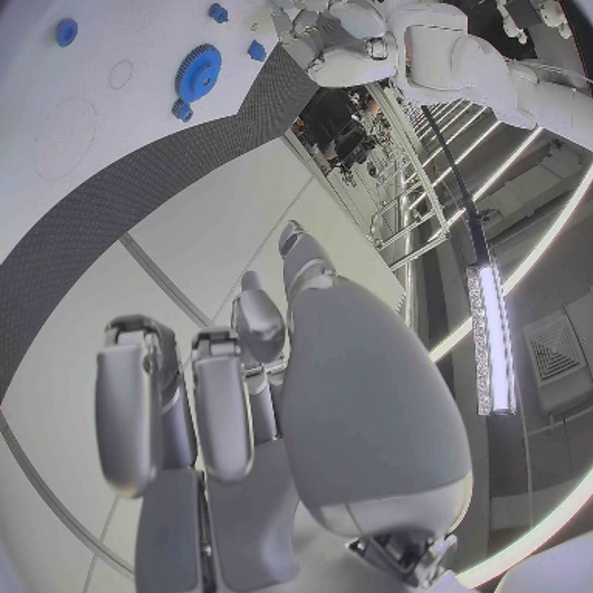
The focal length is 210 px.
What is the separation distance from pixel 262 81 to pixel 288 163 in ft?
3.23

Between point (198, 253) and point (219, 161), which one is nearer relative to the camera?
point (219, 161)

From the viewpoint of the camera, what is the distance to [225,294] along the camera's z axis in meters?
0.95

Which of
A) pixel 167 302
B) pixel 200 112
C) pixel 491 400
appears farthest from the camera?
pixel 167 302

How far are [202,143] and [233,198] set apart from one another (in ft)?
2.53

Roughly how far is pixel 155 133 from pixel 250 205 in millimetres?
926

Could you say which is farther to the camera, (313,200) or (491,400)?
(313,200)

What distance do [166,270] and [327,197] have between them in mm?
965

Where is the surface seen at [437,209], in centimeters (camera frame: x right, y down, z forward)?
(92.1, -47.6, 115.6)

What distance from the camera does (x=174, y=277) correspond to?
821mm

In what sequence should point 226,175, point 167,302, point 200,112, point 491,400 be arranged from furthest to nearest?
point 226,175 → point 167,302 → point 491,400 → point 200,112

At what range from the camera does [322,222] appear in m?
1.27

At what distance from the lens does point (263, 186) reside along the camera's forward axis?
1.14 metres

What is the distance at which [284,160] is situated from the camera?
120.4 cm

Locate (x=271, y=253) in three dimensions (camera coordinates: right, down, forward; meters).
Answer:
(-0.135, -0.188, 1.131)

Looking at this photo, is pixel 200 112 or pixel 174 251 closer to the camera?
pixel 200 112

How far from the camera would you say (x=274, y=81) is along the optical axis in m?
0.33

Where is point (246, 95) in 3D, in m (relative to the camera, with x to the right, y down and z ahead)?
(-0.091, -0.282, 0.303)

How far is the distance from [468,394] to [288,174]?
243.0 centimetres

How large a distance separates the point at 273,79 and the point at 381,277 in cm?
122.1

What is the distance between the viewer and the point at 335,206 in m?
1.28

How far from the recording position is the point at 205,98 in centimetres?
22.7

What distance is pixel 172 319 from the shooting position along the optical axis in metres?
0.79
